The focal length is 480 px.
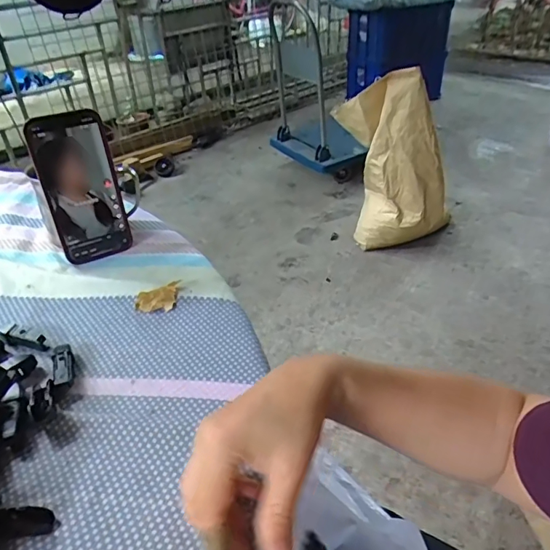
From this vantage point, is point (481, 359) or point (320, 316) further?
point (320, 316)

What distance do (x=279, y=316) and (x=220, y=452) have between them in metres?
1.38

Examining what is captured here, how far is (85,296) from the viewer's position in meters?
0.50

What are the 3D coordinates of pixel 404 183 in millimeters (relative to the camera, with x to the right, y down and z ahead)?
(474, -335, 1761)

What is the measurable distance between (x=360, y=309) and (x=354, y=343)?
173 mm

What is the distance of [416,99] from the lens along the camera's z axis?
161.9 cm

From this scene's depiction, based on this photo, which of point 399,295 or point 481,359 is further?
point 399,295

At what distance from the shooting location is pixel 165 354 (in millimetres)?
429

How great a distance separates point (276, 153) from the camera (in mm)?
2687

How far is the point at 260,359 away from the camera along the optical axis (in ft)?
1.39

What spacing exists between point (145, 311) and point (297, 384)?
23.6cm

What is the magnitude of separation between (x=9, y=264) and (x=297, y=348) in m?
1.11

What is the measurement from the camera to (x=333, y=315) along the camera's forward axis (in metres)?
1.68

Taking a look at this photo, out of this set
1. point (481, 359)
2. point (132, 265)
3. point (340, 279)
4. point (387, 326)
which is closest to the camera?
point (132, 265)

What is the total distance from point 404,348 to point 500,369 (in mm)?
285

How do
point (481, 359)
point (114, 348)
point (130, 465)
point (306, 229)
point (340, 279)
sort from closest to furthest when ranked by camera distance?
point (130, 465) < point (114, 348) < point (481, 359) < point (340, 279) < point (306, 229)

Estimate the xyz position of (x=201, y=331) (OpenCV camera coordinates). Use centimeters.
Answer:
(-6.9, 5.3, 45.4)

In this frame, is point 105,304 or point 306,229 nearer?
point 105,304

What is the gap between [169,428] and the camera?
0.36m

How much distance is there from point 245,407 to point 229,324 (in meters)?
0.18

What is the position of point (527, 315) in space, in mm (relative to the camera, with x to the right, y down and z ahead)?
(865, 139, 1645)

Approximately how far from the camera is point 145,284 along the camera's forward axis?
1.650 feet

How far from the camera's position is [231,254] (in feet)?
6.57
